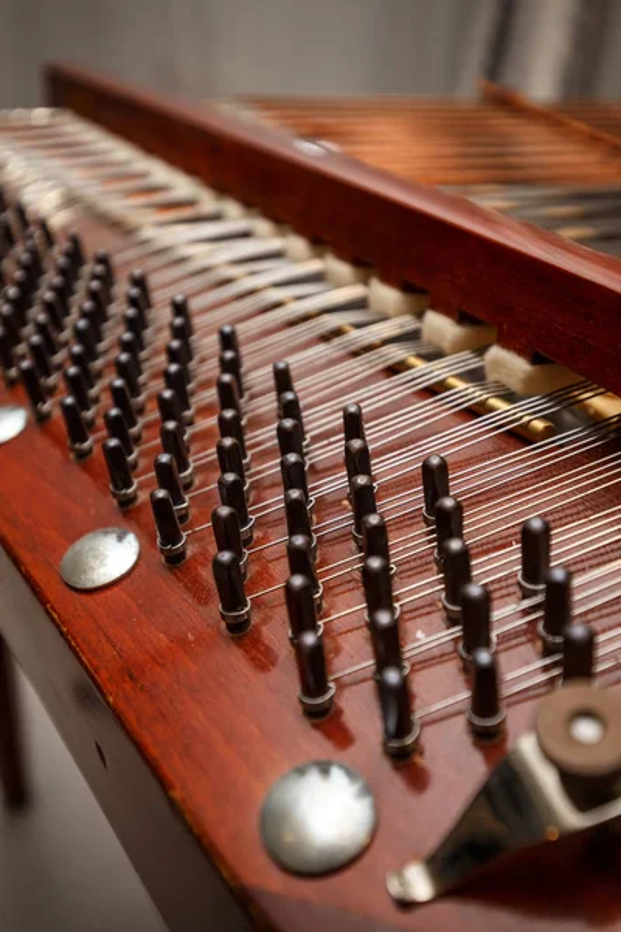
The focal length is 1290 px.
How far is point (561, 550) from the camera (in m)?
0.388
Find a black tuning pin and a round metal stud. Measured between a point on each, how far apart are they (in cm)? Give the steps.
Black tuning pin: pixel (398, 713), depth: about 32.7 cm
Round metal stud: pixel (317, 817), depth: about 32.1 cm
Difference across the image: about 3.2 cm
Depth difference = 32.7 - 32.1 = 0.6 cm
Distance = sqrt(difference across the image^2 + depth difference^2) = sqrt(3.2^2 + 0.6^2) = 3.3 cm
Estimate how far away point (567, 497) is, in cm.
41.3
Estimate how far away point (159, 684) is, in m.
0.372
